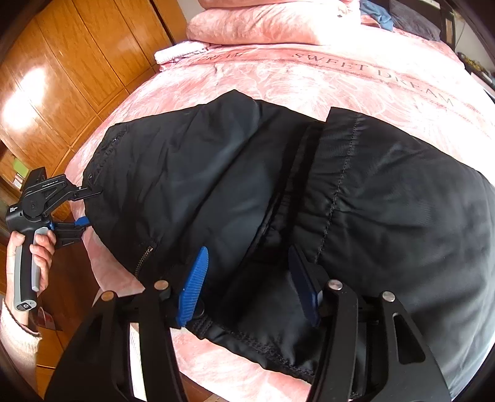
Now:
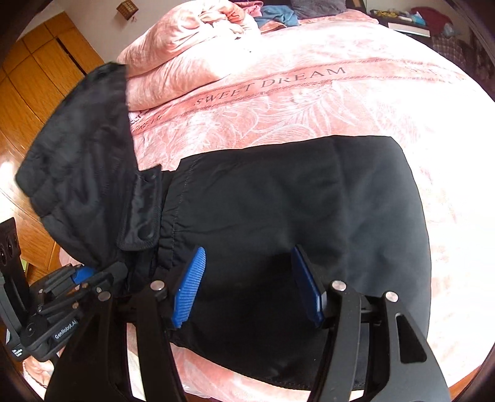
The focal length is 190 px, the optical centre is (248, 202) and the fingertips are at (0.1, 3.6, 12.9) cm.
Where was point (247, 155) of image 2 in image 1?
[424, 146]
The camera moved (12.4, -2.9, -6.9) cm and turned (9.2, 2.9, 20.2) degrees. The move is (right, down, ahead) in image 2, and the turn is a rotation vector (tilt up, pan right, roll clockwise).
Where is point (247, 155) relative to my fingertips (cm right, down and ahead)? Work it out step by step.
Same point in image 1: (424, 146)
Lens distortion: too large to triangulate
Depth by eye ~ 18.3 cm
Right of the camera ~ 0.0 cm
Down from the camera ~ -4.7 cm
Offset = (right, down, depth) - fingertips = (0.0, -4.7, 18.3) - (0.1, 3.6, 12.9) = (-0.1, -8.3, 5.4) cm
Would closing now pinch that exact spot? no
